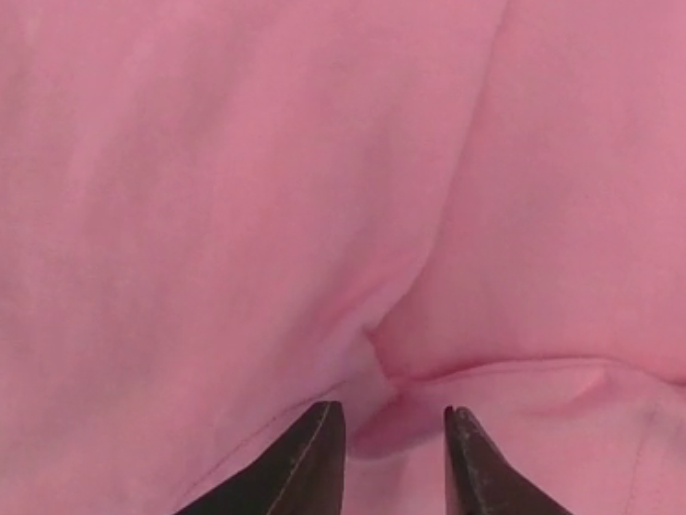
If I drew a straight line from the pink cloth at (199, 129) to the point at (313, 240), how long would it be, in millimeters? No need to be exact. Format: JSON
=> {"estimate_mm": 34}
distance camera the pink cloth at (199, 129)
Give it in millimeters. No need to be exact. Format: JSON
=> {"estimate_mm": 163}
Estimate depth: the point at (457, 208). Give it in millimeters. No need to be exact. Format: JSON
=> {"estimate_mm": 165}
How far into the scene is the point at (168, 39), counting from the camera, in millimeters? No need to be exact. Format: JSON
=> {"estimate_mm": 160}
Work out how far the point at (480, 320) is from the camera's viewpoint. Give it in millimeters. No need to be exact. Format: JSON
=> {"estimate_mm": 169}
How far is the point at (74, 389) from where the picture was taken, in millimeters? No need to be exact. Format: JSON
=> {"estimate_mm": 172}
